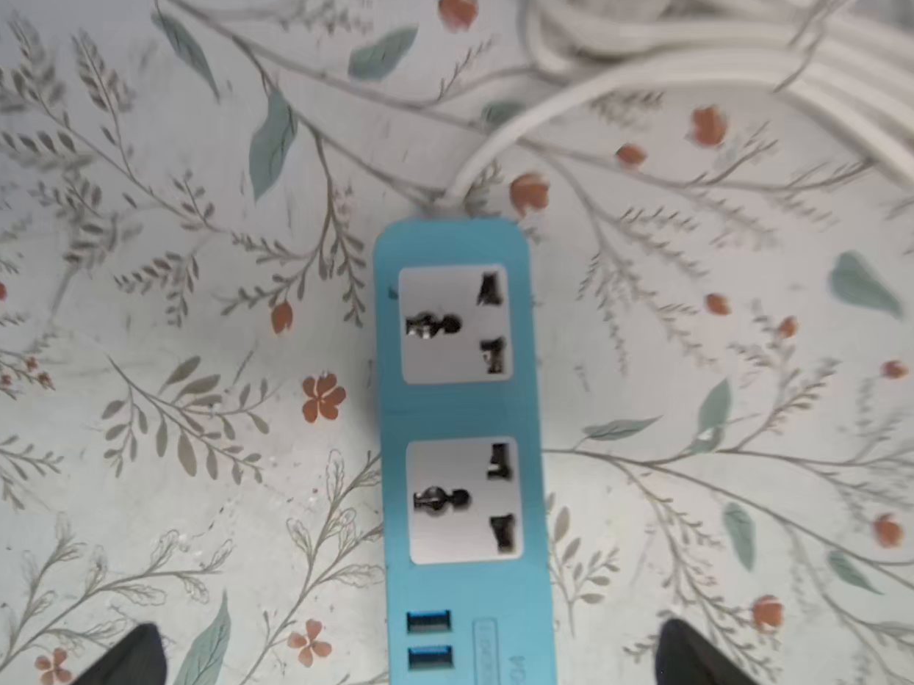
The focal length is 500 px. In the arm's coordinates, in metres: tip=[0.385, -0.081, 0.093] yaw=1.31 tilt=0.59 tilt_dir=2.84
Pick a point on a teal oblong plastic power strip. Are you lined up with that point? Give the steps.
Teal oblong plastic power strip: at (466, 507)
Where the gripper would land: (399, 577)
Offset right in the image ≈ 0.019 m
Offset up in the image ≈ 0.018 m
Image right, in the arm's axes = (cos(yaw), sin(yaw)) = (cos(1.31), sin(1.31)) = (0.258, 0.966)
Image up, in the arm's axes = (-sin(yaw), cos(yaw)) = (-0.966, 0.258)
Move = offset right × image right + offset up × image up = 0.019 × (0.258, 0.966) + 0.018 × (-0.966, 0.258) = (-0.012, 0.023) m
Target = tip + move = (0.385, -0.081) + (-0.012, 0.023) = (0.373, -0.058) m
Length of the move = √((-0.012)² + 0.023²) = 0.026 m
Lined up (within 0.02 m)? 0.026 ≥ 0.02, so no
